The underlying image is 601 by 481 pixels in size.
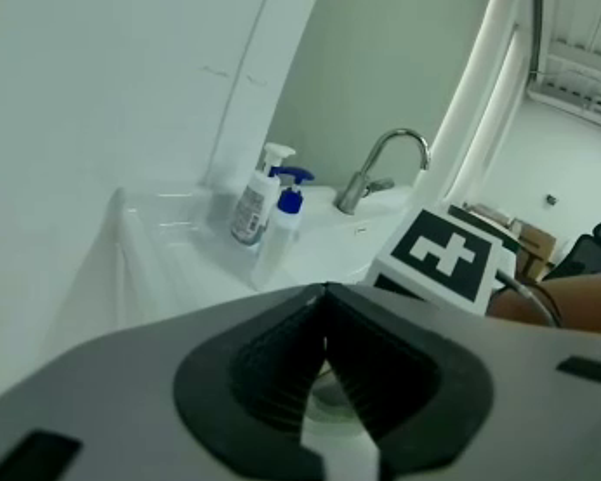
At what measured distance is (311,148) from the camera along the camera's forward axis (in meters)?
0.818

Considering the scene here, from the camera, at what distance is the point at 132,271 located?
311 mm

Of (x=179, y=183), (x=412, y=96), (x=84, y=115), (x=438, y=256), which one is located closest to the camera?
(x=438, y=256)

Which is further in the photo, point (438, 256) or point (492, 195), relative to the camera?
point (492, 195)

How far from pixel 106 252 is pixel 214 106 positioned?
289 millimetres

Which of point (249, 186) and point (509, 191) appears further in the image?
point (509, 191)

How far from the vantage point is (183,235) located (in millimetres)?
392

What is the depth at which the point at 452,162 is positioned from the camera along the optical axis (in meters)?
1.531

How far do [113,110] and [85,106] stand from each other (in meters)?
0.036

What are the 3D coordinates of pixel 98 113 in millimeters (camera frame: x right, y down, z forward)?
(-262, -140, 264)

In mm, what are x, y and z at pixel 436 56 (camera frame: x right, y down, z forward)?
(684, -882, 973)

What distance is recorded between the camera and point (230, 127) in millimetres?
391

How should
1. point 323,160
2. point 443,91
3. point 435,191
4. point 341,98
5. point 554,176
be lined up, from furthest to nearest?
1. point 554,176
2. point 435,191
3. point 443,91
4. point 323,160
5. point 341,98

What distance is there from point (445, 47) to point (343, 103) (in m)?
0.824

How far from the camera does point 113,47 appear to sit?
8.79 inches

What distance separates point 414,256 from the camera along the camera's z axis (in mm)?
143

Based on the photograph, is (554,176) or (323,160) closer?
(323,160)

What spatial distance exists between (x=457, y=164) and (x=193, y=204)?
1.787 metres

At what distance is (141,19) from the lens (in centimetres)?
21.9

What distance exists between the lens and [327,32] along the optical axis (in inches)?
22.15

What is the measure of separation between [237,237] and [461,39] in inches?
63.95

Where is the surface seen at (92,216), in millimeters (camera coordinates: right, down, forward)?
(-304, -17, 342)

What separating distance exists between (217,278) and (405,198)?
2.650 feet
